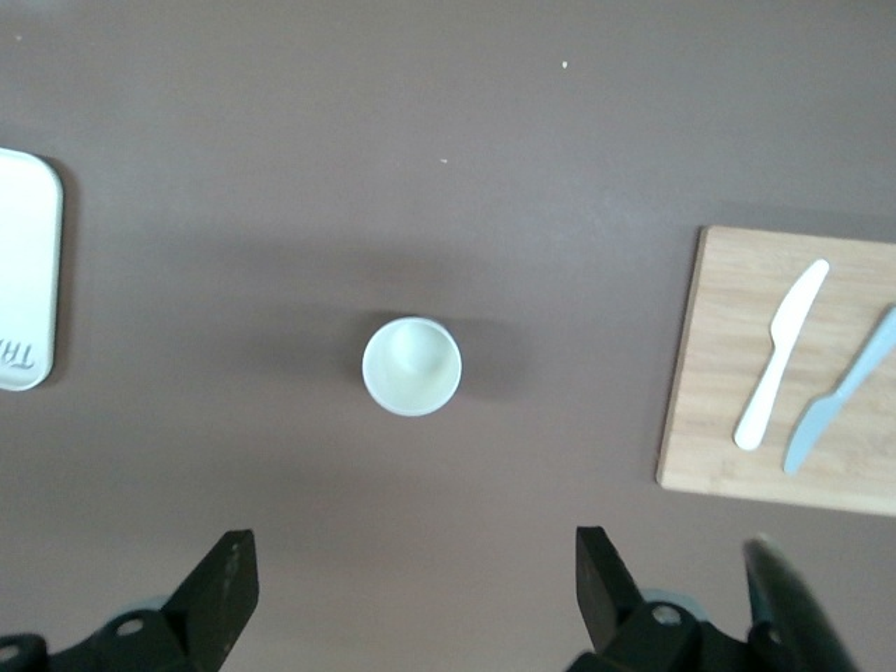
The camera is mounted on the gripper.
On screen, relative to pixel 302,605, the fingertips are higher.
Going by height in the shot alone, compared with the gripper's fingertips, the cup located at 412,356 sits higher.
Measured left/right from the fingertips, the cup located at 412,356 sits 22 millimetres to the left.
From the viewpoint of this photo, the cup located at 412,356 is 491 millimetres away.
